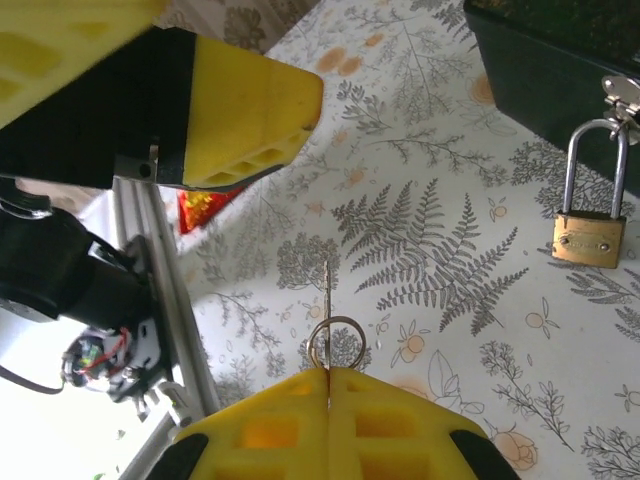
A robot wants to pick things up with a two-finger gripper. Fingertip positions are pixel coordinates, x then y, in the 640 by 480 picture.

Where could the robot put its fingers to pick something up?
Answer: [[319, 370], [335, 257]]

